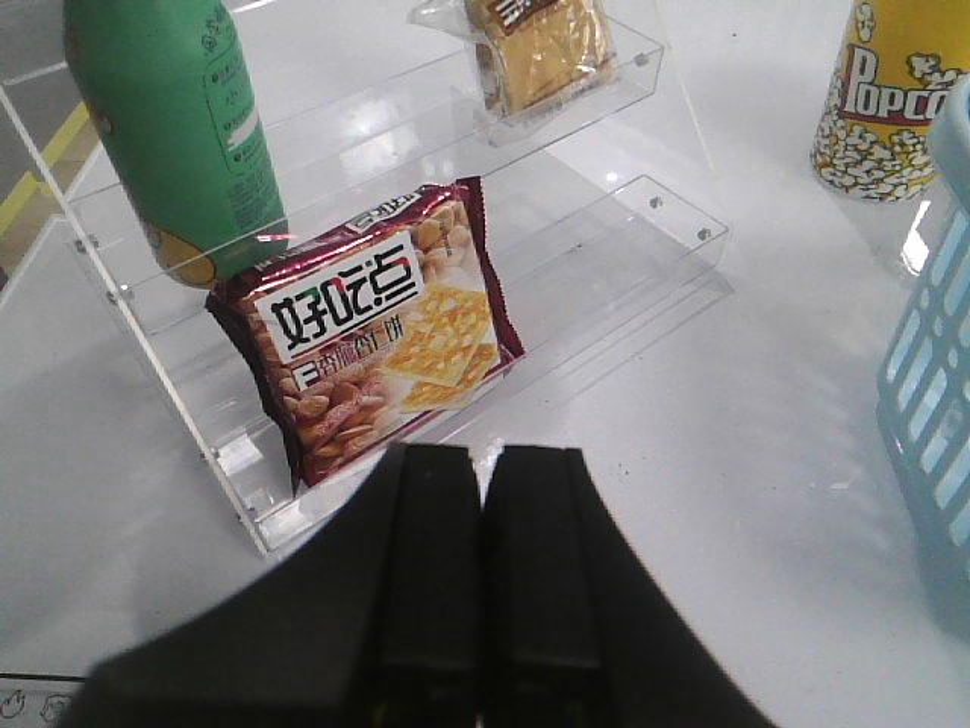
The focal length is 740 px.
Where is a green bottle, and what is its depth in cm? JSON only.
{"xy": [175, 123], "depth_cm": 29.7}
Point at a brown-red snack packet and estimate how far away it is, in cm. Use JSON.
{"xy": [372, 342], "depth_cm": 36.4}
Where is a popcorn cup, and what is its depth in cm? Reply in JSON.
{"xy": [887, 106], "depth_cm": 49.9}
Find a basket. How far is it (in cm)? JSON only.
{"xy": [932, 411], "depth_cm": 36.3}
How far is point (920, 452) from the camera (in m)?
0.377
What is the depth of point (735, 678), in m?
0.335
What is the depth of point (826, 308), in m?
0.486
